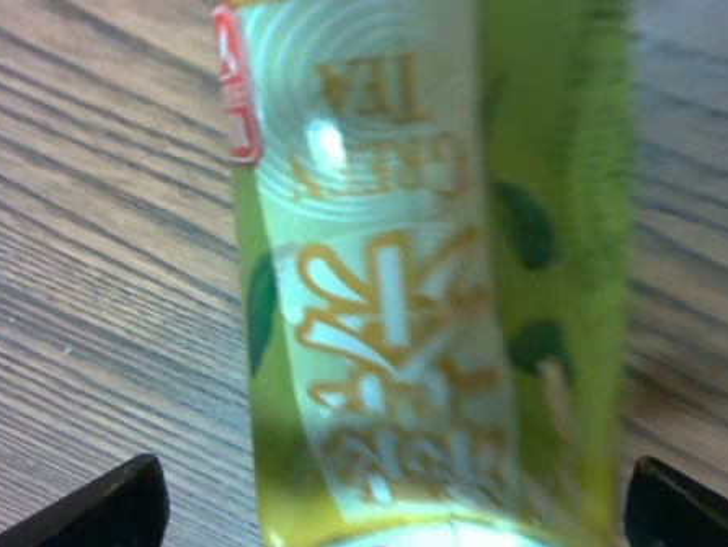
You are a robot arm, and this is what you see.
In the tool frame, the packet near (490, 67) is offset from the fingertips by 1 inch right, 3 inches up and 1 inch forward.
